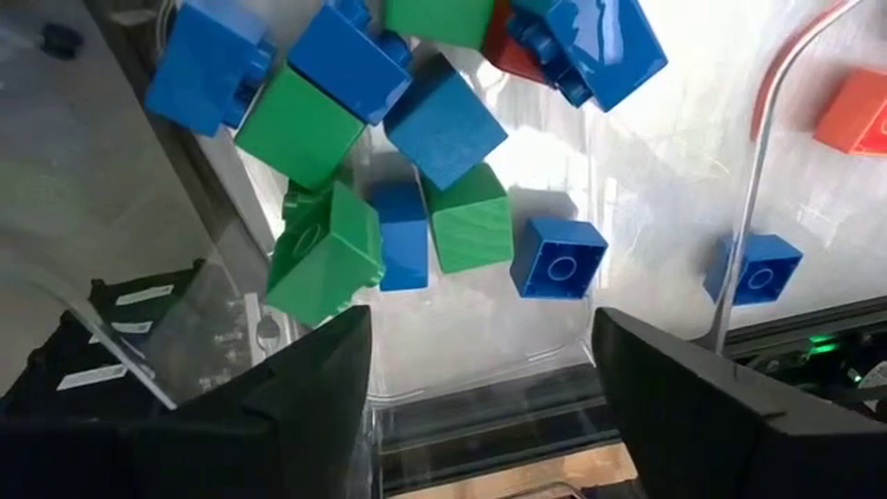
Suppose the robot picks up the small green block seen at (469,208), then the small red square block seen at (851,130). Which way does its hand move between the picks, right or left? Answer: right
If this image were projected onto a thin translucent screen, which side of the small red square block seen at (851,130) would the small green block seen at (469,208) seem to be on, left or right, to someone standing behind the screen? Answer: right
If a loop walks image rows from top to bottom, which of the small red square block seen at (851,130) or the small green block seen at (469,208) does it hit last? Answer: the small green block
